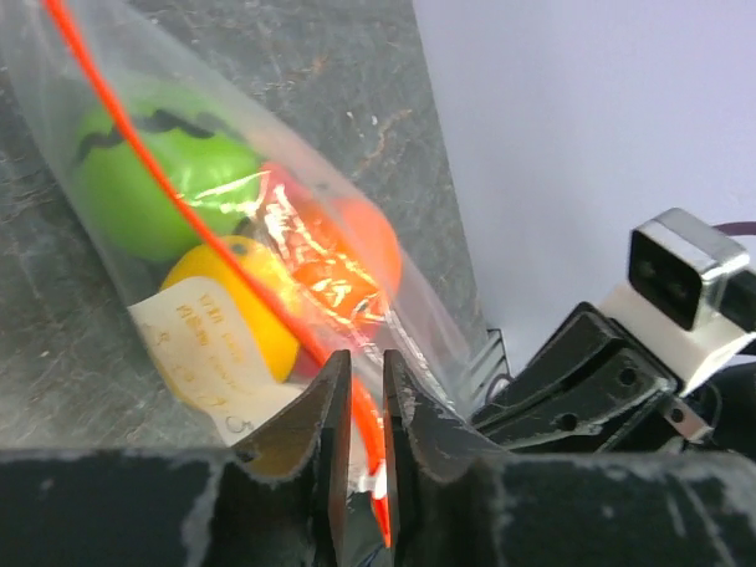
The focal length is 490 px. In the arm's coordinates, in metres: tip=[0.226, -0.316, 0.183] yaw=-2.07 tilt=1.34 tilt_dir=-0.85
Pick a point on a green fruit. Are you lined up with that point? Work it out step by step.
Green fruit: at (209, 164)
Spot straight below the gripper: (84, 390)
Gap right in the picture ≈ -0.005 m (as if seen from straight overhead; perspective puts the point's pixel right of the landing spot)
Gap up in the picture ≈ 0.093 m
Picture right, in the arm's axes = (cos(yaw), sin(yaw)) = (cos(-2.07), sin(-2.07)) = (-0.479, -0.878)
Picture up, in the arm's axes = (-sin(yaw), cos(yaw)) = (0.878, -0.479)
Move = gap right × picture right + gap up × picture up = -0.005 × (-0.479, -0.878) + 0.093 × (0.878, -0.479) = (0.084, -0.040) m
Goal = tip + move = (0.226, -0.316) + (0.084, -0.040) = (0.310, -0.356) m
Distance to move = √(0.084² + (-0.040)²) = 0.093 m
Lined up (within 0.02 m)? 0.093 ≥ 0.02, so no
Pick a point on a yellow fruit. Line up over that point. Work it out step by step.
Yellow fruit: at (279, 345)
Spot straight below the gripper: (84, 390)
Gap right in the picture ≈ 0.024 m
Gap up in the picture ≈ 0.014 m
Picture right, in the arm's axes = (cos(yaw), sin(yaw)) = (cos(-2.07), sin(-2.07)) = (-0.479, -0.878)
Picture up, in the arm's axes = (-sin(yaw), cos(yaw)) = (0.878, -0.479)
Move = gap right × picture right + gap up × picture up = 0.024 × (-0.479, -0.878) + 0.014 × (0.878, -0.479) = (0.001, -0.028) m
Goal = tip + move = (0.226, -0.316) + (0.001, -0.028) = (0.227, -0.344) m
Distance to move = √(0.001² + (-0.028)²) = 0.028 m
Already lined up (within 0.02 m)? 0.028 ≥ 0.02, so no
